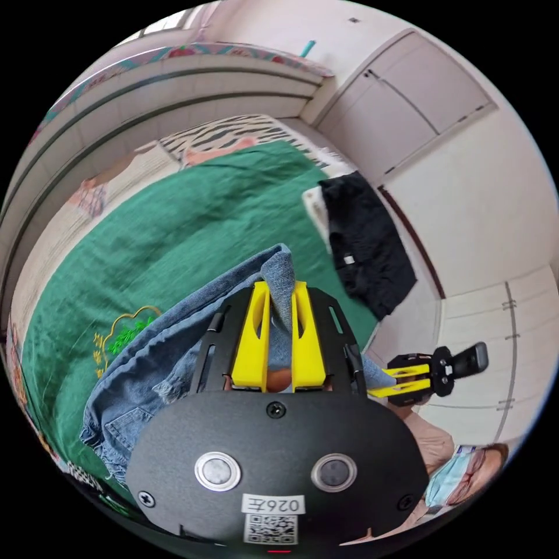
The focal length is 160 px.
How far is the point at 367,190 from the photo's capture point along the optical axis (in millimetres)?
712

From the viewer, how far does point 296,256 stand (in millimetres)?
567

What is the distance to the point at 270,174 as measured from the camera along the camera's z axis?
0.585 m

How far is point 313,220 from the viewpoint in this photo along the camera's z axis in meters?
0.638

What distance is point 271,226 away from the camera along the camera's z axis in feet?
1.809

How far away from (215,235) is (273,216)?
0.728ft

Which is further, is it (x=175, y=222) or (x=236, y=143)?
(x=236, y=143)

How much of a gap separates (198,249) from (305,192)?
1.695ft

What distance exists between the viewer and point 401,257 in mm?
779

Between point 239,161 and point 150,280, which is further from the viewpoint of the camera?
point 239,161

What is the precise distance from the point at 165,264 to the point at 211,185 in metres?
0.307

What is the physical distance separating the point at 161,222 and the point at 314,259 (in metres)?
0.530

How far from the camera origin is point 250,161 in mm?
556

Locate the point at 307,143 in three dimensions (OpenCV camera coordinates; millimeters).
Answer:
(164, -860, 772)

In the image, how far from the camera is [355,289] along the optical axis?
0.629 meters

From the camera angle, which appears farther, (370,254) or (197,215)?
(370,254)

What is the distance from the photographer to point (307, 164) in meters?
0.710

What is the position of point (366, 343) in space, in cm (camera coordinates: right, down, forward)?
(38.5, 26.2, 65.0)

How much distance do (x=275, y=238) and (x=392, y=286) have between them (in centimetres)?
63.9

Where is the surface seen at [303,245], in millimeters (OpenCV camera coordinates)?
(82, -145, 590)
